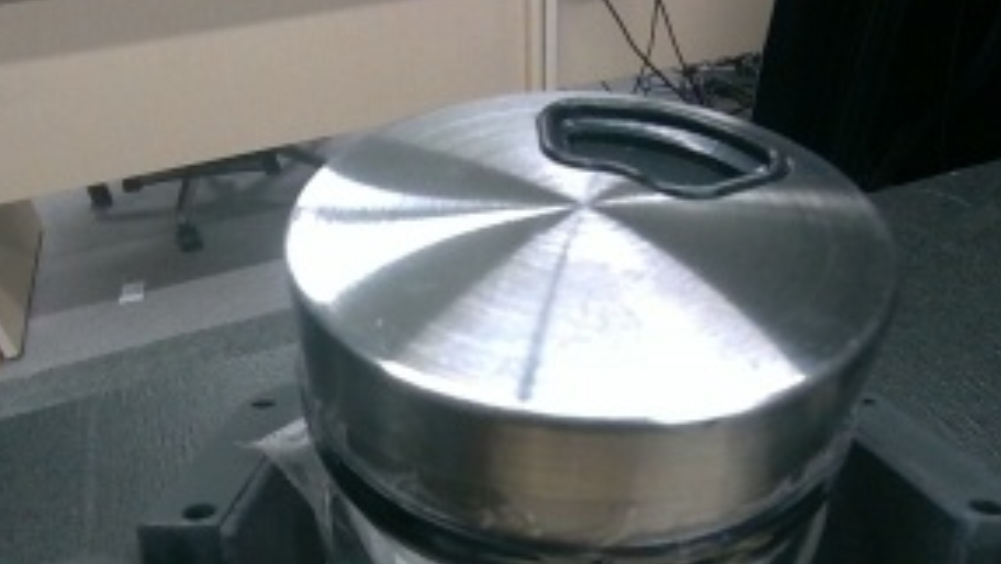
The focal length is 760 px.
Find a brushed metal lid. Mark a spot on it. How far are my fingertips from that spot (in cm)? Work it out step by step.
Where the fingertips would meet: at (557, 423), depth: about 11.4 cm
Brushed metal lid: at (593, 271), depth: about 6.3 cm
Ahead = object depth - fingertip depth = 6.3 - 11.4 = -5.1 cm
Right of the fingertips: about -0.1 cm
Down from the fingertips: about -1.6 cm
Straight-line distance = sqrt(ahead^2 + right^2 + down^2) = sqrt((-5.1)^2 + (-0.1)^2 + (-1.6)^2) = 5.3 cm
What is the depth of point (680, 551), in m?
0.061
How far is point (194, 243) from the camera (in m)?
1.807
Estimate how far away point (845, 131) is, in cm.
144.1
